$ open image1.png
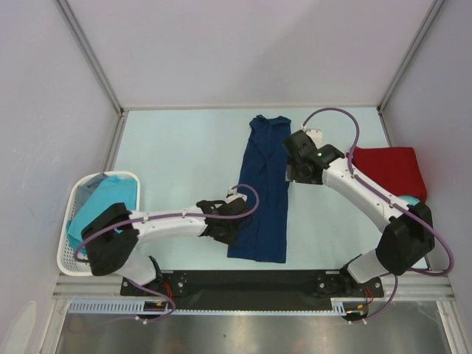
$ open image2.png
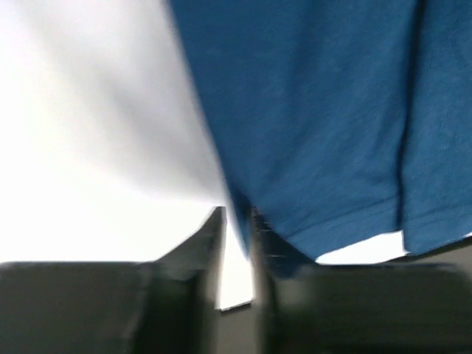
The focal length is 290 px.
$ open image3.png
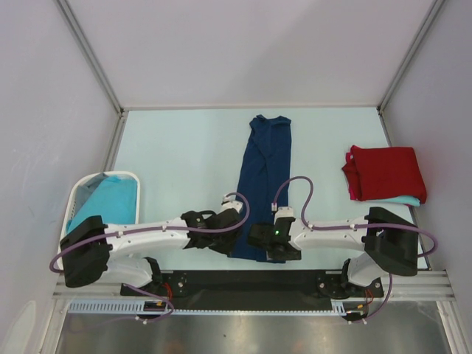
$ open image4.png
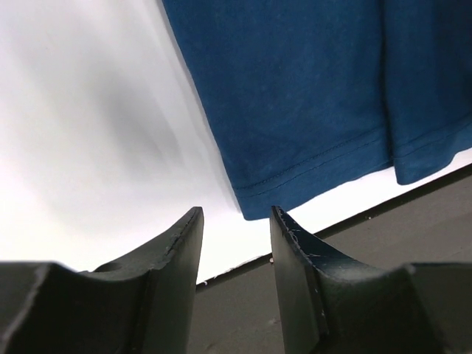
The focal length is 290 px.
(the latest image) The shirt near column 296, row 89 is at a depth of 148 millimeters.
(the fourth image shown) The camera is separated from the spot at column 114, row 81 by 140 millimeters.
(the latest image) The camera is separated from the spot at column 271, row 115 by 153 millimeters.
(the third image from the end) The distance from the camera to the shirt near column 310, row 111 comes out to 134 millimeters.
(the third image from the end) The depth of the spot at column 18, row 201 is 154 millimeters.
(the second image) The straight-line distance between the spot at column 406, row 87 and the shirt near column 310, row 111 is 46 millimeters.
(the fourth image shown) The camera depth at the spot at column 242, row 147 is 158 millimeters.
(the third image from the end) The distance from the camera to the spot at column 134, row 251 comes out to 177 millimeters.
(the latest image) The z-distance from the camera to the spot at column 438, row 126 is 157 millimeters.
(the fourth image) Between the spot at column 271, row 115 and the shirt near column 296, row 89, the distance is 18 millimeters.
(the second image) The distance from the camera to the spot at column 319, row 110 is 134 millimeters.
